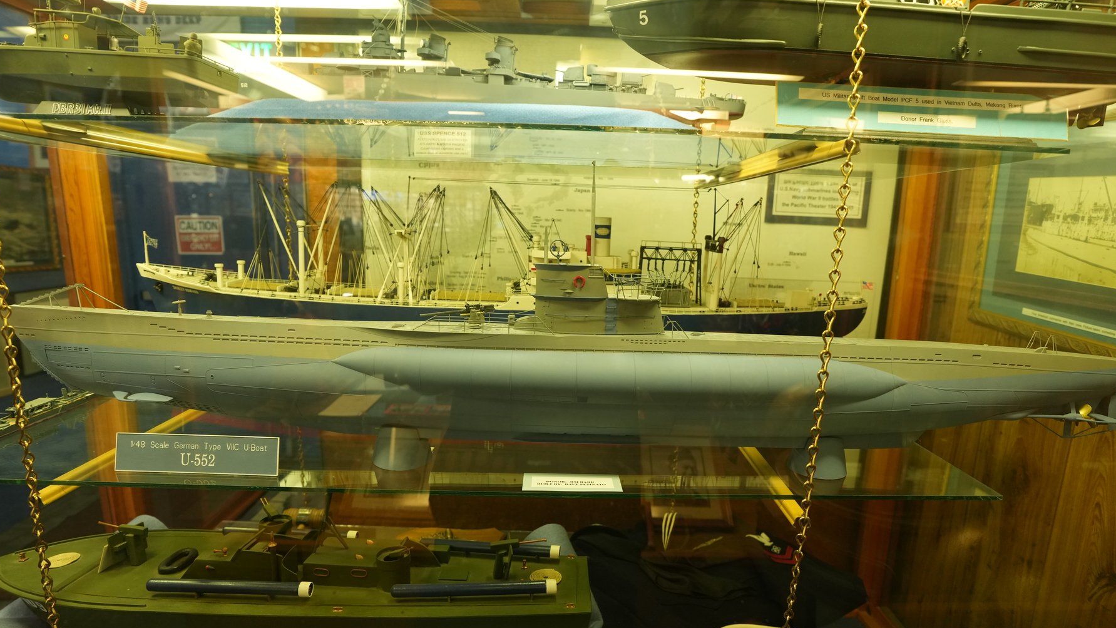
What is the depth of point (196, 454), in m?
0.689
